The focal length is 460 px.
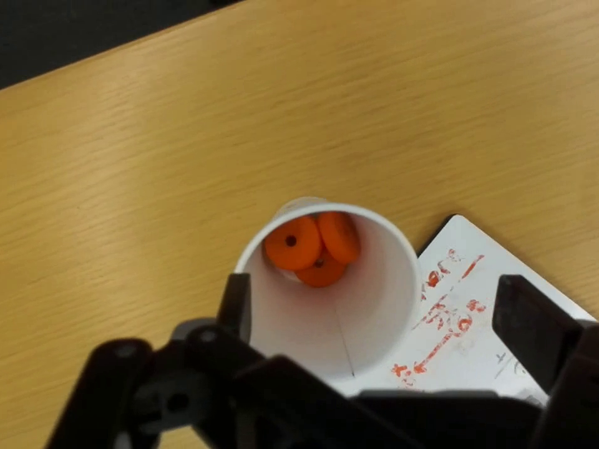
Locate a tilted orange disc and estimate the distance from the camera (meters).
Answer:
[341,237], 0.300 meters

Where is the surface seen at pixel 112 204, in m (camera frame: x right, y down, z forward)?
(-0.127, -0.013, 0.307)

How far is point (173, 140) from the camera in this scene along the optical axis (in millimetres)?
299

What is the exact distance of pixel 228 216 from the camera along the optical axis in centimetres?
31.2

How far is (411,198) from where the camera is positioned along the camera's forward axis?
0.31 m

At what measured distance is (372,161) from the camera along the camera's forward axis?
12.10 inches

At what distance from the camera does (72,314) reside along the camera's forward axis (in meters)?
0.32

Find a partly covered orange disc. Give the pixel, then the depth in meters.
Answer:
(321, 274), 0.312 meters

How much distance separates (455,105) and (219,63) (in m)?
0.15

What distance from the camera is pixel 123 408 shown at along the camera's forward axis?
0.288 feet

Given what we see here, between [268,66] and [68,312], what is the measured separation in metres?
0.22

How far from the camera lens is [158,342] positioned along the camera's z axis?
0.33 meters

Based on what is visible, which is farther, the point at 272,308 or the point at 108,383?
the point at 272,308

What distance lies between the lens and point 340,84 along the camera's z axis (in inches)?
11.62

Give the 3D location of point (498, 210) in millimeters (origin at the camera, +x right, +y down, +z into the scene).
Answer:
(137, -10, 318)

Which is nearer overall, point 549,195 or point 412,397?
point 412,397

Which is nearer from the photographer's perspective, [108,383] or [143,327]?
[108,383]

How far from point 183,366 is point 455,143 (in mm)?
253

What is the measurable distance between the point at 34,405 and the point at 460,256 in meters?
0.33
